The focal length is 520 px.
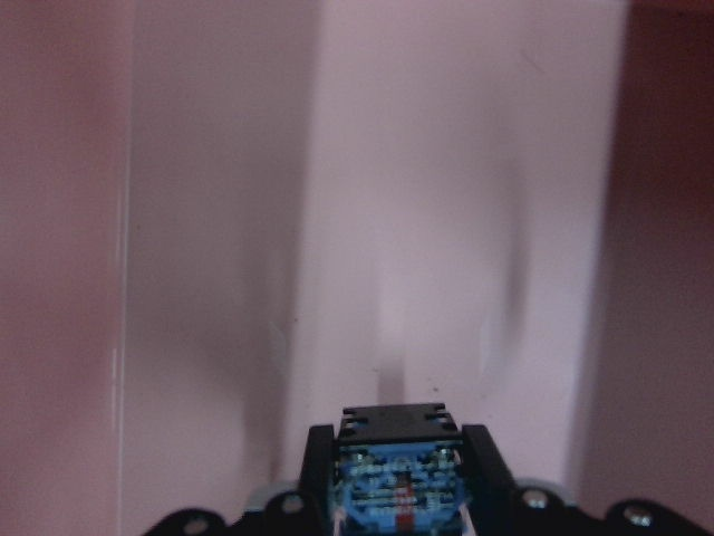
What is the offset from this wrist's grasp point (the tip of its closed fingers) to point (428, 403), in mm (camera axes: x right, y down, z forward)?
(10, -16, 0)

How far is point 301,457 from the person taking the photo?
179mm

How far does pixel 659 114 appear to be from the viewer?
0.167 meters

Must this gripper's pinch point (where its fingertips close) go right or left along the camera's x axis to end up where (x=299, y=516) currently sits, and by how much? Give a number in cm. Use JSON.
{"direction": "left", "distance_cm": 2.4}

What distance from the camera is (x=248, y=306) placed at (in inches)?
6.78

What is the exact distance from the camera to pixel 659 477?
0.595 ft

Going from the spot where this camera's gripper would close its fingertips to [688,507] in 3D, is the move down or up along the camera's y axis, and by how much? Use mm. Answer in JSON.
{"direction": "down", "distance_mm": 27}

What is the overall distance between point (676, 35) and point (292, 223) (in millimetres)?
137

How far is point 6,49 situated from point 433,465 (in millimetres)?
145

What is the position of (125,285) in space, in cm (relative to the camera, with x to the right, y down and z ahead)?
(-7.7, 0.5, 17.0)

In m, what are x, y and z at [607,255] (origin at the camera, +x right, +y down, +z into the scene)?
(0.083, -0.005, 0.172)

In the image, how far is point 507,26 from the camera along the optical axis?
16.4 centimetres

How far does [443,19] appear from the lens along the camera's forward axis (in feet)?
0.536

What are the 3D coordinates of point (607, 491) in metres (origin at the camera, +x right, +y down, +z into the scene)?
(0.088, 0.078, 0.182)

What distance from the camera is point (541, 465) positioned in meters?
0.181

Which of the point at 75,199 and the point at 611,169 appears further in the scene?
the point at 611,169

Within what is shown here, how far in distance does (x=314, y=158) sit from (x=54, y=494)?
0.126m

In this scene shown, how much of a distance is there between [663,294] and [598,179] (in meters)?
0.045

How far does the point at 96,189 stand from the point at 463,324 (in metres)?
0.123

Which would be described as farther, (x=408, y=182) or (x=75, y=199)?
(x=408, y=182)

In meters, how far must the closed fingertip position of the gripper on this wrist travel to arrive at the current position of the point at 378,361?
0.031

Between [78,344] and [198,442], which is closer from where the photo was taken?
[78,344]

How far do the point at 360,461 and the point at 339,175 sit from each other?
3.44 inches

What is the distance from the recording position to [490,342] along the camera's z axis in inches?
6.92

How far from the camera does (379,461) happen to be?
0.140 m
